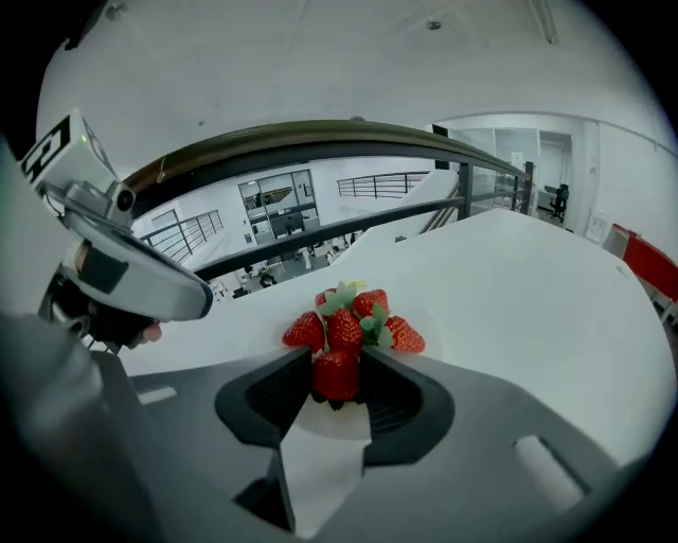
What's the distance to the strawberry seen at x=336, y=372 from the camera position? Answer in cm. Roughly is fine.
I'd estimate 9 centimetres.

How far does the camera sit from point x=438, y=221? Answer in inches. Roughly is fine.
Point x=438, y=221 sits about 110 inches away.

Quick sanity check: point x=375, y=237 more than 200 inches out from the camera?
No.

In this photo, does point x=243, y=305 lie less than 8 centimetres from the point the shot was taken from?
No.

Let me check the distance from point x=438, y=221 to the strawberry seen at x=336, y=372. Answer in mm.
Around 3494 millimetres, point to point.

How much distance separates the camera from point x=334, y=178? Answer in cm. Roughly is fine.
Roughly 691 centimetres from the viewpoint.

